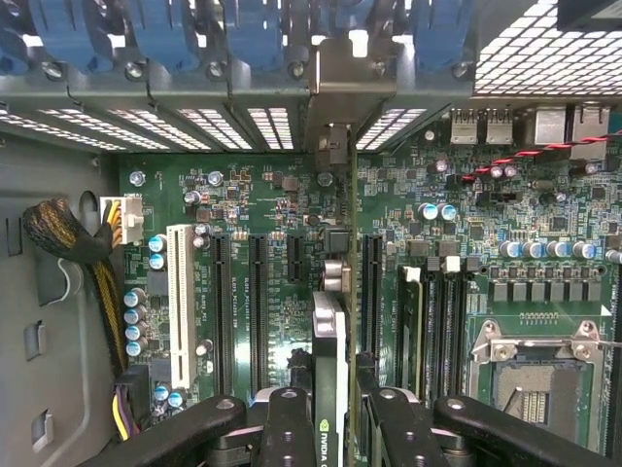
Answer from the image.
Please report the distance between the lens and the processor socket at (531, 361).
Around 21.4 cm.
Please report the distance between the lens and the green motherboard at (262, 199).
Around 20.7 cm.
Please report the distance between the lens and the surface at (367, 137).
Around 15.8 cm.
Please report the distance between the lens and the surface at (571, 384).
Around 21.6 cm.
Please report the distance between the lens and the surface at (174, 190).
Around 20.6 cm.
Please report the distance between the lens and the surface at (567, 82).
Around 15.0 cm.
